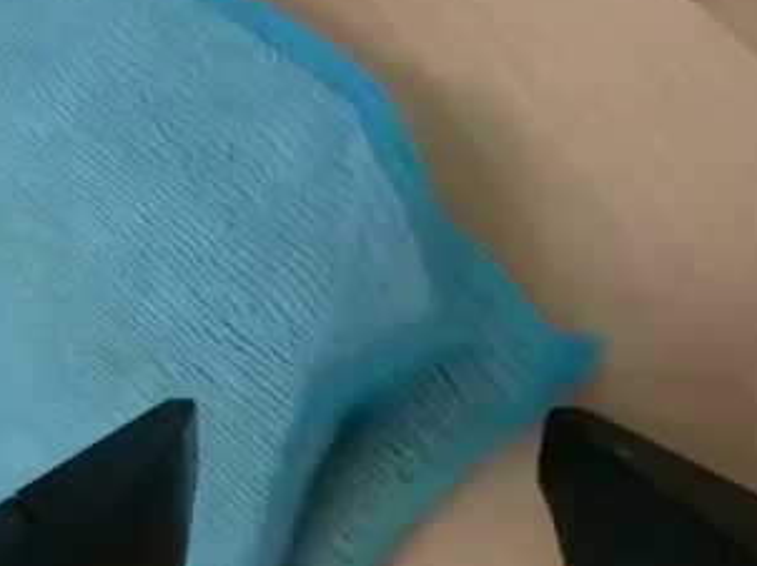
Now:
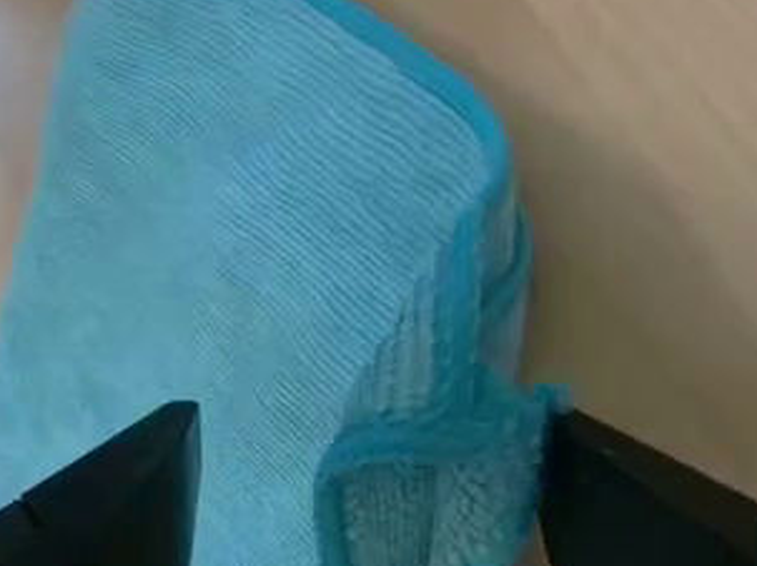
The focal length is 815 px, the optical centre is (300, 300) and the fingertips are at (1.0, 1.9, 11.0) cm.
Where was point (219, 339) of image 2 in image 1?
[33, 278]
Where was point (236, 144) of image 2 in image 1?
[30, 71]
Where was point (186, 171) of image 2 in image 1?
out of view
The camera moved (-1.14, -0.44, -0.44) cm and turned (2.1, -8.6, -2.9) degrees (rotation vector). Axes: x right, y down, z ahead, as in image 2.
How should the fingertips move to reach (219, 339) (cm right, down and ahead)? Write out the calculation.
In image 1: (33, 278)
Lens distortion: small
With the camera's turn undone = (33, 278) rotated by (-2.1, 8.6, 2.9) degrees = (164, 298)
Disparity in x = 164 - 219 = -55 px
Pixels from centre = 164 - 300 = -136 px
Depth = (focal length * move right - pixels from centre * move ahead) / disparity = (815 * (-1.14) - (-136) * (-0.44)) / (-55) = (-929.1 - 59.84) / (-55) = -988.94 / (-55) = 18.0 cm
Right of the camera = (x - centre x) * depth / focal length = (219 - 300) * 18.0 / 815 = -1.8 cm
Down from the camera = (y - centre y) * depth / focal length = (339 - 300) * 18.0 / 815 = 0.9 cm
From the fingertips = (right, down, depth) - fingertips = (-1.8, 0.9, 18.0) - (1.0, 1.9, 11.0) = (-2.8, -1.0, 7.0) cm
Between the fingers? no
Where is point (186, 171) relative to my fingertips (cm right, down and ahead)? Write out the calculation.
In image 1: out of view, so can't triangulate
Estimated depth ~ 19.4 cm
Right of the camera = (x - centre x) * depth / focal length = (186 - 300) * 19.4 / 815 = -2.7 cm
Down from the camera = (y - centre y) * depth / focal length = (171 - 300) * 19.4 / 815 = -3.1 cm
From the fingertips = (right, down, depth) - fingertips = (-2.7, -3.1, 19.4) - (1.0, 1.9, 11.0) = (-3.7, -5.0, 8.4) cm
Between the fingers? no
